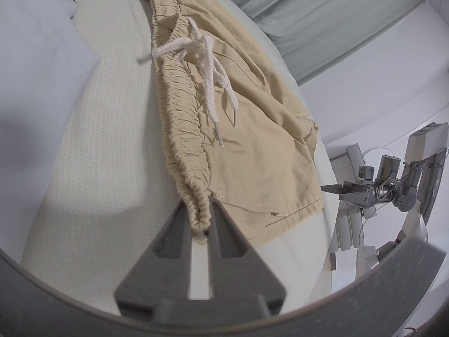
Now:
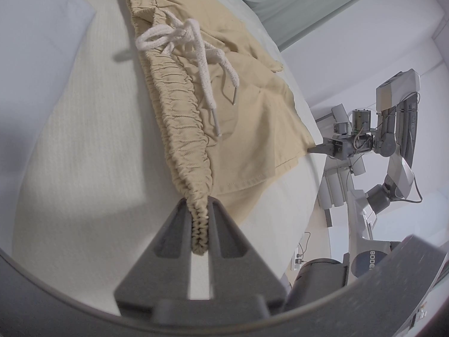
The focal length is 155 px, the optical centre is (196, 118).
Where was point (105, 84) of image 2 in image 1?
[100, 180]
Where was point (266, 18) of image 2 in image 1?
[287, 53]
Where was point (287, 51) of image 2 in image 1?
[305, 86]
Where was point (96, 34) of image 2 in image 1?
[96, 94]
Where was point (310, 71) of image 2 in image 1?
[327, 108]
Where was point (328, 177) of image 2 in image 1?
[338, 221]
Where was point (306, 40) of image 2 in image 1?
[325, 76]
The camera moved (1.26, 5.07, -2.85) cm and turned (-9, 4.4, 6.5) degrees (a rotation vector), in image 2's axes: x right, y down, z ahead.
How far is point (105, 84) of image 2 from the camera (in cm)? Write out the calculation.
Same point in image 1: (100, 180)
Lens distortion: too large to triangulate
Depth by eye ≈ 9.8 cm
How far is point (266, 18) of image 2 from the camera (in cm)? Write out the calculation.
Same point in image 1: (287, 53)
Lens distortion: too large to triangulate
Depth by eye ≈ 141.6 cm
